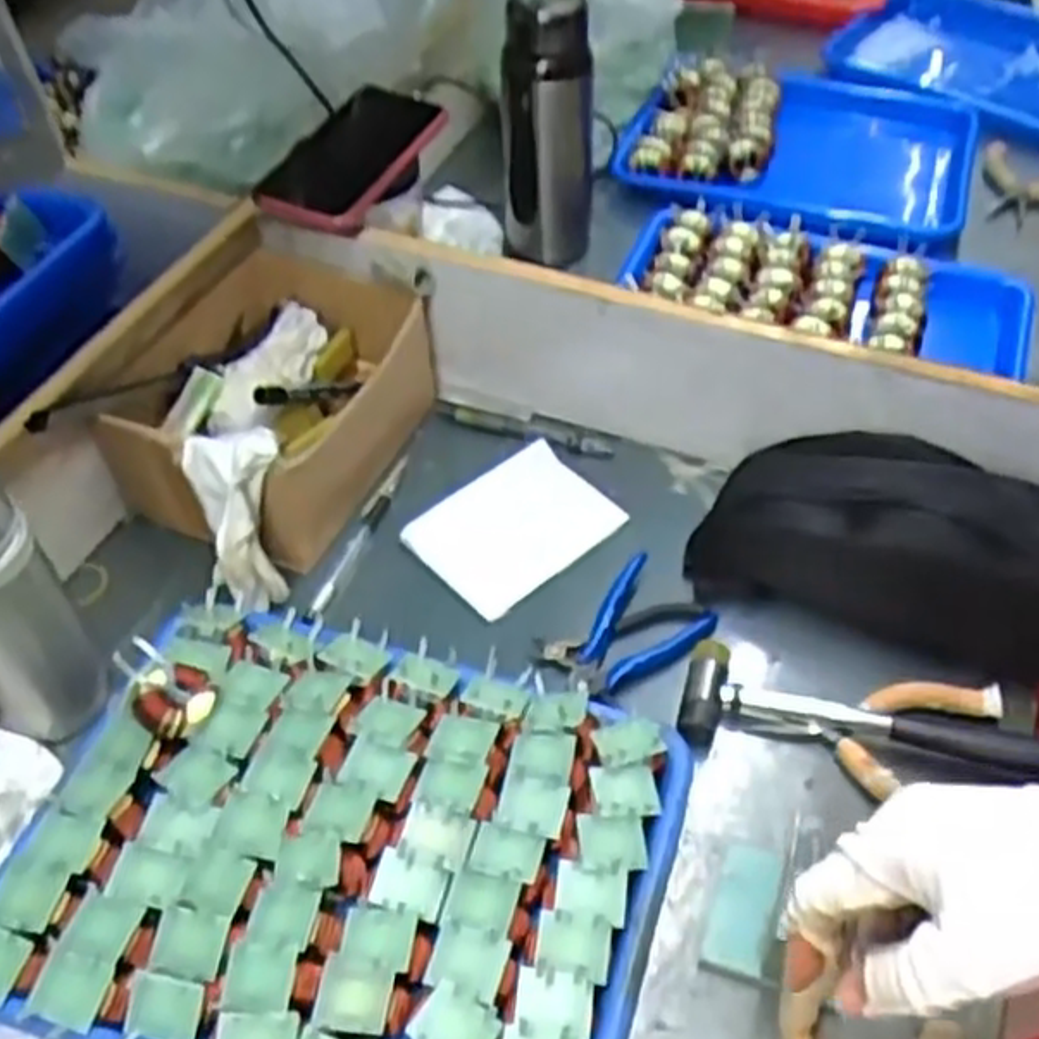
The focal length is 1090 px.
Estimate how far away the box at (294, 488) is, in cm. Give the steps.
Endpoints: (368, 278), (185, 535)
Actual size ≈ 22.1 cm
Apparent size = √((368 - 185)² + (535 - 278)²) = 315 px
Depth = focal length · actual size / apparent size = 1090 · 22.1 / 315 = 76.5 cm
